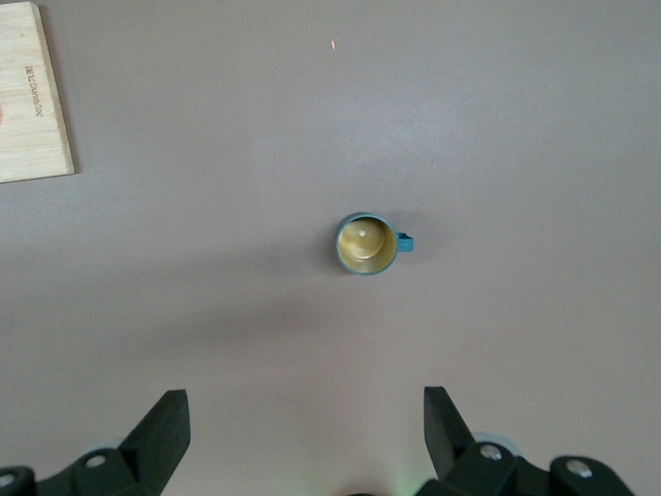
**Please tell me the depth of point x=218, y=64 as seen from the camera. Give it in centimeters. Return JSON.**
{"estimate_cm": 57.6}

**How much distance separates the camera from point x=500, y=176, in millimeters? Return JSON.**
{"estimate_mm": 599}

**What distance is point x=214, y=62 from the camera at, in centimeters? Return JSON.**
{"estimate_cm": 57.6}

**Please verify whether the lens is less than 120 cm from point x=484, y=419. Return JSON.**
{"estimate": true}

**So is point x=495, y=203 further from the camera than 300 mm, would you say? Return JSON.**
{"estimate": true}

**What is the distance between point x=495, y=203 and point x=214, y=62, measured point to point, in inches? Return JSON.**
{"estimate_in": 18.3}

